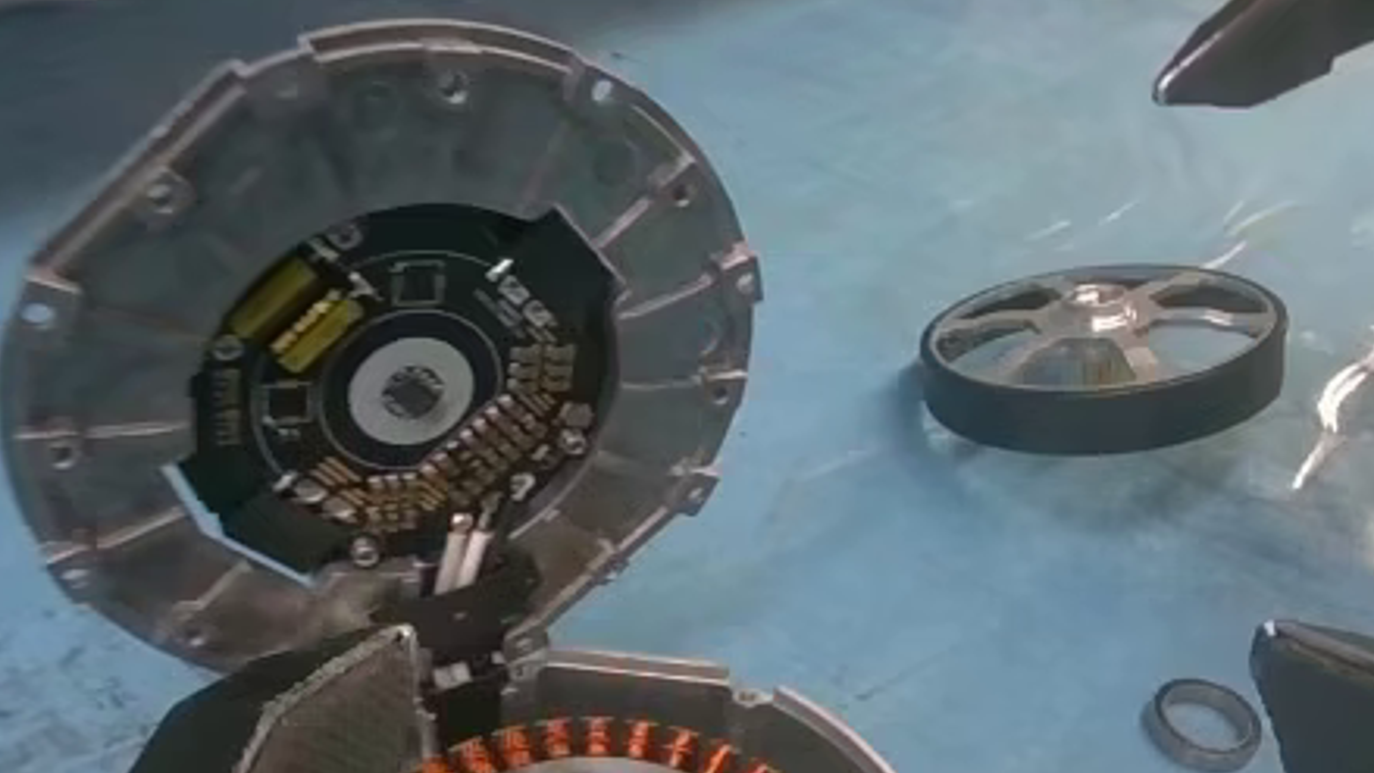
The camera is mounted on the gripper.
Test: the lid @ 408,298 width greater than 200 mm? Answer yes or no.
no
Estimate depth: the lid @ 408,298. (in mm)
140 mm
